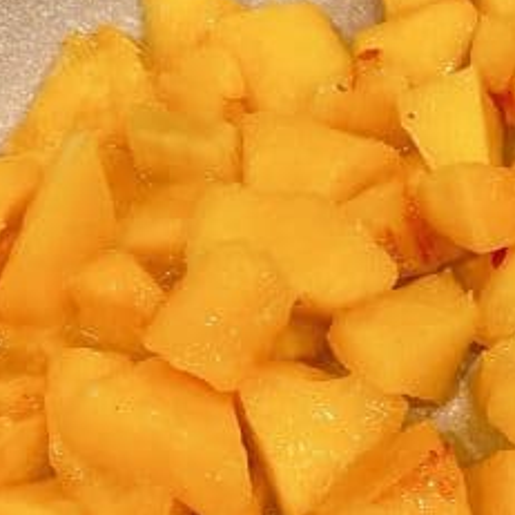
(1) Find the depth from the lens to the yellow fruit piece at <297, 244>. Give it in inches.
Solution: Its depth is about 12.6in.
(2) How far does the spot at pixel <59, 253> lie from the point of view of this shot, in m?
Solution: It's 0.326m away.
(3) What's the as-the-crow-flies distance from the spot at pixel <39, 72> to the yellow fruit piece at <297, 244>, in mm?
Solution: 60mm or so.
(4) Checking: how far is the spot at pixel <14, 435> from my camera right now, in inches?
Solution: Somewhere near 12.4in.
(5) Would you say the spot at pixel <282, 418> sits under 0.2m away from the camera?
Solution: no
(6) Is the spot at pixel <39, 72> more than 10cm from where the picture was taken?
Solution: yes
